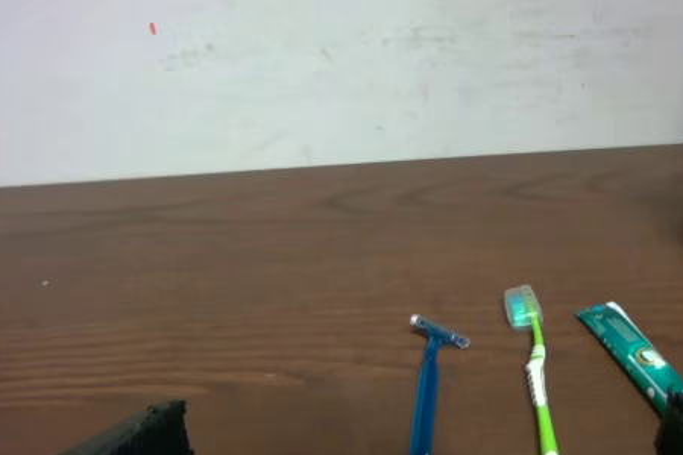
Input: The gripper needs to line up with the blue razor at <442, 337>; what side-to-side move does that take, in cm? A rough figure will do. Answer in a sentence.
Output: The side-to-side move that centers the gripper on the blue razor at <442, 337> is 2 centimeters right.
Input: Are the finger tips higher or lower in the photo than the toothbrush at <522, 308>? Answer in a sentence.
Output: The finger tips are lower in the photo.
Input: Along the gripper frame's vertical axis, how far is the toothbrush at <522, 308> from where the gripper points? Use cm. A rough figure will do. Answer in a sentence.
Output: The TCP, moving up or down in the tool frame to center on the toothbrush at <522, 308>, needs to go 12 centimeters down.
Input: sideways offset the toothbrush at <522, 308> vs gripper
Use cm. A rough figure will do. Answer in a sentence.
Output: Relative to the jaws, the side-to-side position of the toothbrush at <522, 308> is 8 centimeters right.
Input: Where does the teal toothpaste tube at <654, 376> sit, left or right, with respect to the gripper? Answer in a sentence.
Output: To grasp the teal toothpaste tube at <654, 376>, the jaws have to slide right.
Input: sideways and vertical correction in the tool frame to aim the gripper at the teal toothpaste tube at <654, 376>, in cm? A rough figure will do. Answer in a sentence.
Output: To line the gripper up with the teal toothpaste tube at <654, 376> in its own frame, it should move 15 centimeters right and 13 centimeters down.
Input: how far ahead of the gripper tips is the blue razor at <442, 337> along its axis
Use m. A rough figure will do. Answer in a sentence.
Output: The fingertips would draw level with the blue razor at <442, 337> after a forward move of 0.22 meters.
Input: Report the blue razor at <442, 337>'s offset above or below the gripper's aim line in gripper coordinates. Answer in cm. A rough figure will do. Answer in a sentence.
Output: The up/down move of the end effector in its own frame that lines it up with the blue razor at <442, 337> is 14 centimeters down.
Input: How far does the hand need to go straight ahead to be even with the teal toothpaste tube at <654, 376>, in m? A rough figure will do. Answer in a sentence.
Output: In the gripper's forward direction, the gap from the tips to the teal toothpaste tube at <654, 376> measures 0.16 meters.
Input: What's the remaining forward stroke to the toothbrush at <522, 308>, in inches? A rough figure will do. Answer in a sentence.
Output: Ignoring sideways offset, the toothbrush at <522, 308> is ahead of the fingertips along the approach axis by 9 inches.
